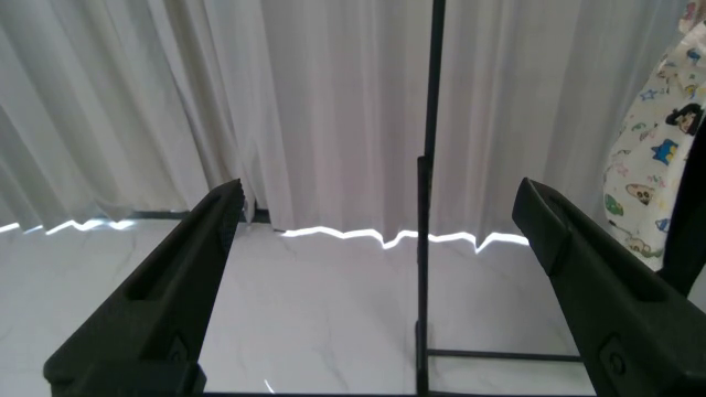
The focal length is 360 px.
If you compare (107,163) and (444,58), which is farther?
(107,163)

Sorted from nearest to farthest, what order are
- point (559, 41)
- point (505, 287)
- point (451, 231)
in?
point (559, 41) < point (505, 287) < point (451, 231)

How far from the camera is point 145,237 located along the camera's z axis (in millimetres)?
1835

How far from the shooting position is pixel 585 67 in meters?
1.230

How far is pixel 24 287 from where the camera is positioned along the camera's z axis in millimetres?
1597

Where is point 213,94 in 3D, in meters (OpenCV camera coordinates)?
(-0.575, -0.444, 1.490)

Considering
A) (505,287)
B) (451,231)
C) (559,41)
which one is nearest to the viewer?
(559,41)

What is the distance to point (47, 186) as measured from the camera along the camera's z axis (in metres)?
1.874

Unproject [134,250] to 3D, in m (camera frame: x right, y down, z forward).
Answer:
(-1.073, 0.249, 1.758)

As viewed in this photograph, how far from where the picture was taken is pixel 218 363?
3.975 ft

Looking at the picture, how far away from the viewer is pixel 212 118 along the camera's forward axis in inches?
60.96

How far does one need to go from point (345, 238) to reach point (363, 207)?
0.175m

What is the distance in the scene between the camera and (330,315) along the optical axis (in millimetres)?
1356

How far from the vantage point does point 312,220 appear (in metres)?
1.795

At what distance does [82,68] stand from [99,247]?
861 mm

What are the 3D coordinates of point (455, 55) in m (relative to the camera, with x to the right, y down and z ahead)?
(0.377, -0.526, 1.297)

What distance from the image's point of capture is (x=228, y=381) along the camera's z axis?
1.155 m

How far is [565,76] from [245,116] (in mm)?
1231

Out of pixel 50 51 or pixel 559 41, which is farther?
pixel 50 51

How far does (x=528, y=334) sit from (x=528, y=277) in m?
0.290

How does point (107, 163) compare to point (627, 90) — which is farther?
point (107, 163)

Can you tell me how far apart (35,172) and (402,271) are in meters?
1.927

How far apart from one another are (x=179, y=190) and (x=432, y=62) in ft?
4.791
